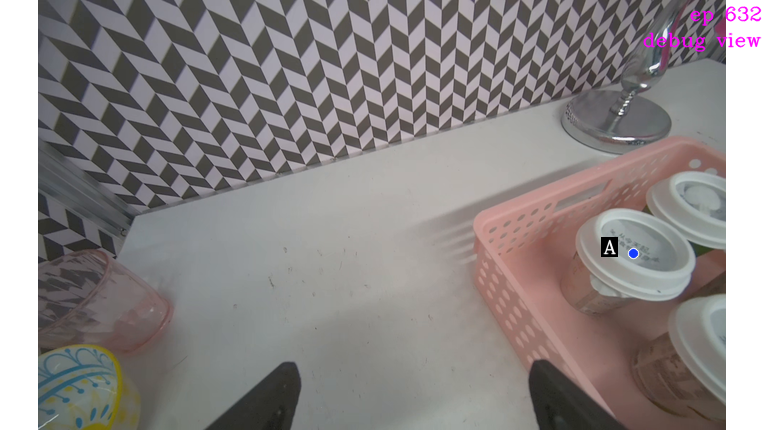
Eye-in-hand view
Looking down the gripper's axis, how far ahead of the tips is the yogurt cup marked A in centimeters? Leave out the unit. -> 9.2
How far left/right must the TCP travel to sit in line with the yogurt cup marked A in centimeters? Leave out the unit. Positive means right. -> 17.7
